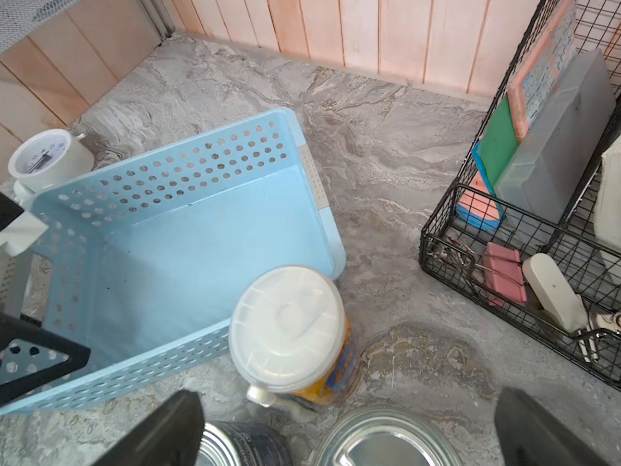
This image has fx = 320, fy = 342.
Does the spot at column 119, row 105 lie farther from the camera than the spot at column 166, row 283? Reply YES or NO.
Answer: YES.
camera to the spot at column 263, row 21 distance pls
Answer in inches. Number only.
Answer: 23.0
Measure the spot at column 285, row 235 to the spot at column 167, row 191, straight line. Answer in inches. Number only.
Answer: 6.2
Checking: how far is the spot at column 167, row 191 from my camera right now? Answer in inches. Number only.
Answer: 16.8
